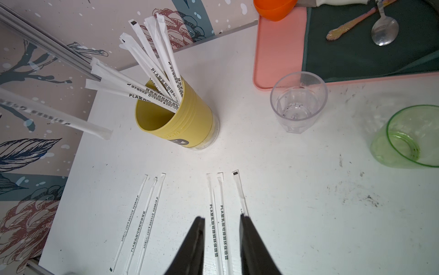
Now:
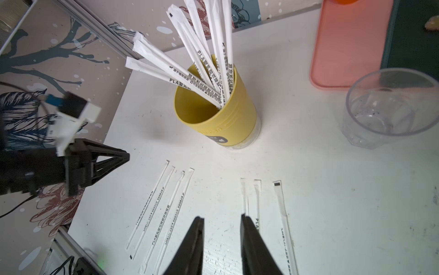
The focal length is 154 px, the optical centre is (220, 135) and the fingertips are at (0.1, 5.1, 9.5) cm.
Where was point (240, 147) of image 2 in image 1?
[203, 147]
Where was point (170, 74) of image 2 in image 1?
[129, 90]
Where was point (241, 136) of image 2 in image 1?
[201, 137]
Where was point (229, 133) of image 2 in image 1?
[188, 135]
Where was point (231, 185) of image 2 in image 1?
[199, 181]
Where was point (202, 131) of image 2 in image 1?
[163, 136]
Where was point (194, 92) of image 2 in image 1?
[154, 103]
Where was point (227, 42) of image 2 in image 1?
[172, 62]
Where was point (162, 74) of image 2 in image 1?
[122, 91]
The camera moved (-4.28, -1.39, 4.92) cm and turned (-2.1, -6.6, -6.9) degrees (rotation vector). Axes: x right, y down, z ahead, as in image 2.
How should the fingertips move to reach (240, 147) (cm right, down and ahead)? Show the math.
Same point in image 1: (203, 147)
Lens distortion: small
With the camera's turn undone = (203, 147) rotated by (2.1, 6.6, 6.9) degrees = (220, 140)
Disparity in x = 220 - 240 = -20 px
Pixels from centre = 220 - 220 = 0 px
Depth = (focal length * move right - pixels from centre * move ahead) / disparity = (154 * (-4.28) - 0 * 4.92) / (-20) = (-659.12 - 0) / (-20) = -659.12 / (-20) = 33.0 cm
Right of the camera: about 4.3 cm
Down from the camera: about 2.3 cm
Offset = (right, down, depth) - fingertips = (4.3, 2.3, 33.0) - (0.1, 5.1, 9.5) = (4.2, -2.8, 23.5) cm
Is that point where the fingertips would close? no
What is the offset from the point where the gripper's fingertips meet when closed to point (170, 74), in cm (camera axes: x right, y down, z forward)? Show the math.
Same point in image 1: (129, 90)
Lens distortion: small, but non-square pixels can throw off triangulation
Depth by eye: about 24.8 cm
Right of the camera: about -8.1 cm
Down from the camera: about -9.2 cm
Offset = (right, down, depth) - fingertips = (-8.1, -9.2, 24.8) - (0.1, 5.1, 9.5) = (-8.2, -14.3, 15.3) cm
Is that point where the fingertips would close? no
